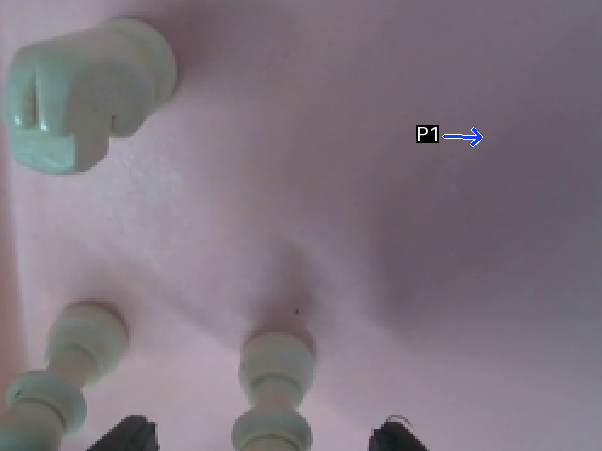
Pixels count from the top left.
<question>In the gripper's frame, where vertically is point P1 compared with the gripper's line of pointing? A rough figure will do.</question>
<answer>Up: 50 mm.</answer>
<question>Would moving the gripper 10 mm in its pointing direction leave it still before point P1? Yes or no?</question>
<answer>Yes.</answer>
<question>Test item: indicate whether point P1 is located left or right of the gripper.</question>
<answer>Right.</answer>
